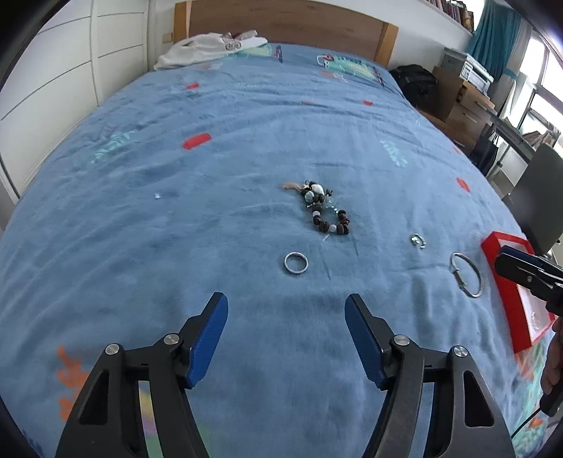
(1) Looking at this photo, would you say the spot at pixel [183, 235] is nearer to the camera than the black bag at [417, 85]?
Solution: Yes
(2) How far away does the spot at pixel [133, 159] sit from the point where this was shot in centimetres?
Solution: ~24.5 centimetres
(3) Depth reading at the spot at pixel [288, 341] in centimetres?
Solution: ~15.1 centimetres
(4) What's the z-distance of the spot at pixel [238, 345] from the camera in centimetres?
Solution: ~14.4 centimetres
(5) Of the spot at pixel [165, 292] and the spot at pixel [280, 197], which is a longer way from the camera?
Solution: The spot at pixel [280, 197]
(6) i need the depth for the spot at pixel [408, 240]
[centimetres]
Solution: ~22.4 centimetres
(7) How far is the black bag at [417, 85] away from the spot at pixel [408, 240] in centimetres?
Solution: ~154.6 centimetres
